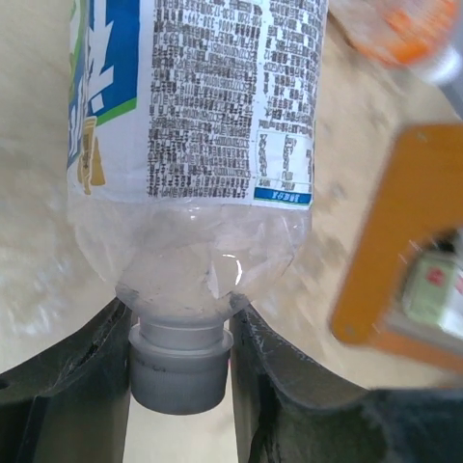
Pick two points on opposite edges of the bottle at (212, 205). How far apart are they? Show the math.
Physical size: about 6.0 cm
Endpoints: (68, 201), (308, 209)
Size in the image = sqrt((308 - 68)^2 + (209 - 201)^2) = 240 px
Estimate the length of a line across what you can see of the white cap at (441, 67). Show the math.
Physical size: about 3.2 cm
Endpoints: (422, 78), (461, 56)
Size in the image = sqrt((461 - 422)^2 + (78 - 56)^2) = 45 px
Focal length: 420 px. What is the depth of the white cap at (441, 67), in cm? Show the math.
Distance from the camera = focal length * physical size / size in the image = 420 * 3.2 / 45 = 29.9 cm
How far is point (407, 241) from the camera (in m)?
0.317
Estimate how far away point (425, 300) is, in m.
0.361
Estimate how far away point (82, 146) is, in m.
0.097
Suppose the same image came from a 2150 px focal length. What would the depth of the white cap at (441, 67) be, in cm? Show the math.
Distance from the camera = focal length * physical size / size in the image = 2150 * 3.2 / 45 = 152.9 cm
